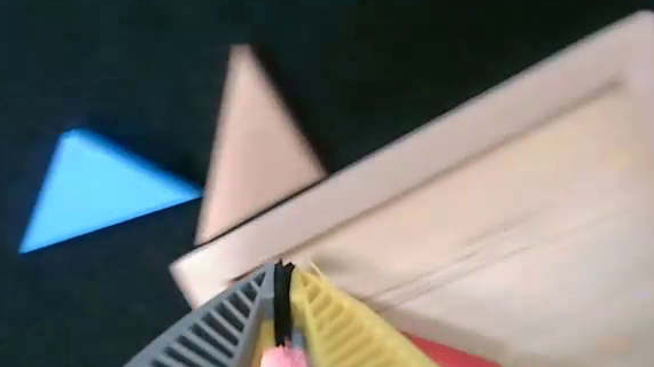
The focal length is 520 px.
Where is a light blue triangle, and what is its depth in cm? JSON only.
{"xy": [96, 188], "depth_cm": 11.7}
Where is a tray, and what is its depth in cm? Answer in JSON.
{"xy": [550, 196], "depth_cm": 11.5}
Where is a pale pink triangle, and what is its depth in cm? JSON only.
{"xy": [254, 151], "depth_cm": 11.2}
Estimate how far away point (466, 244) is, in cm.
11.8
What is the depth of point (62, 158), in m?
0.117
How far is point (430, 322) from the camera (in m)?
0.123
